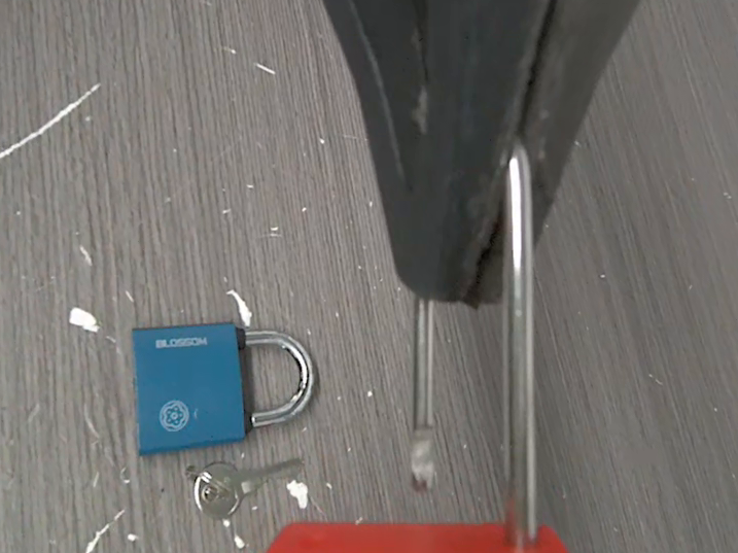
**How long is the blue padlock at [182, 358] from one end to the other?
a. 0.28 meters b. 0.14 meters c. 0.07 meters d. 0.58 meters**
c. 0.07 meters

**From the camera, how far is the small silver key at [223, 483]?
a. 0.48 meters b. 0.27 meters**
b. 0.27 meters

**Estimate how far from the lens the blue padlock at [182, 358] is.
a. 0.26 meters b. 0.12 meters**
a. 0.26 meters

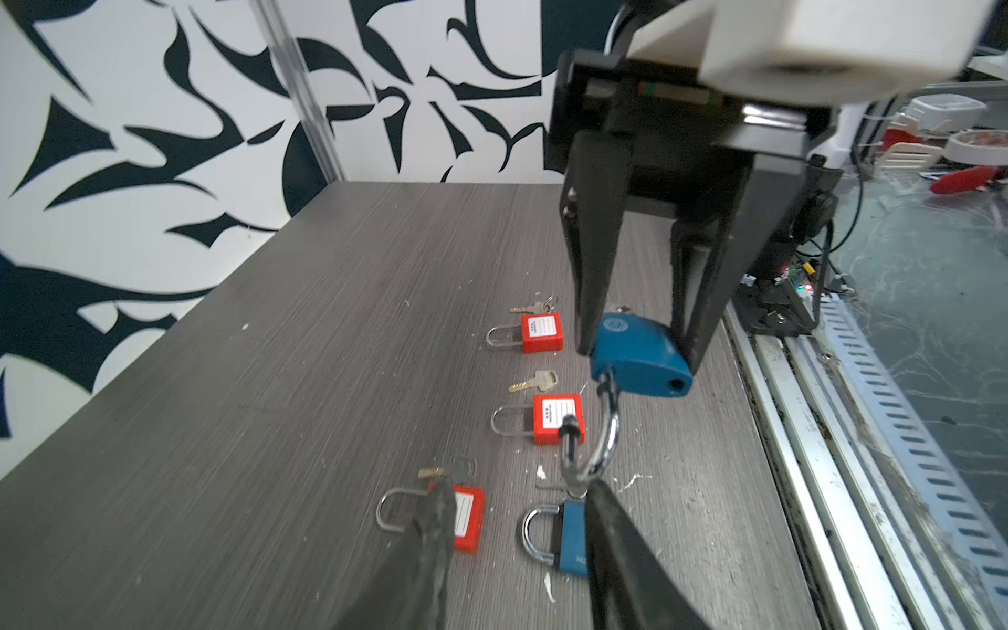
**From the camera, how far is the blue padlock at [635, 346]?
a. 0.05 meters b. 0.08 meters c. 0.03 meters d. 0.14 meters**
d. 0.14 meters

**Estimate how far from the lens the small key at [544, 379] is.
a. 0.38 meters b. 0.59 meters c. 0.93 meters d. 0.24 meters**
a. 0.38 meters

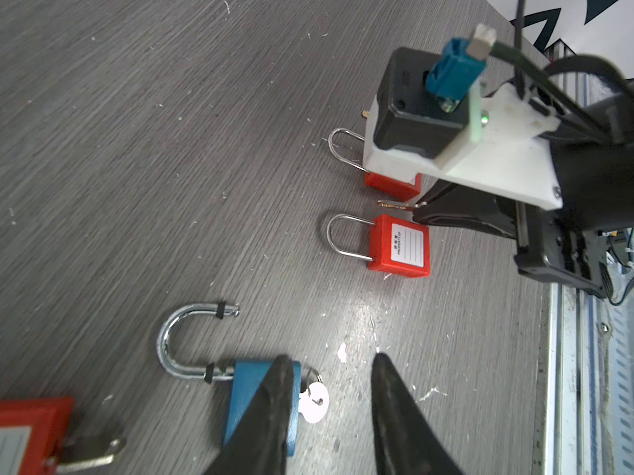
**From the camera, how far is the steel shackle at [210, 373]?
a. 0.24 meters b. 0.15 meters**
b. 0.15 meters

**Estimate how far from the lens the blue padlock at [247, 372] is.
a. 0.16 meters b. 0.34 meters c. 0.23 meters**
a. 0.16 meters

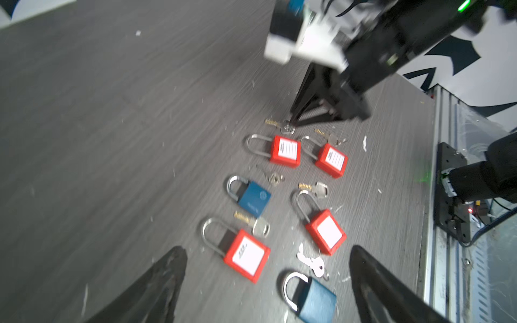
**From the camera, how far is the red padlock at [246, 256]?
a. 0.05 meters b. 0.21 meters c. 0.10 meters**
b. 0.21 meters

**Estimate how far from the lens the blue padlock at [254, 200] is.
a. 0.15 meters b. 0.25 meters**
b. 0.25 meters

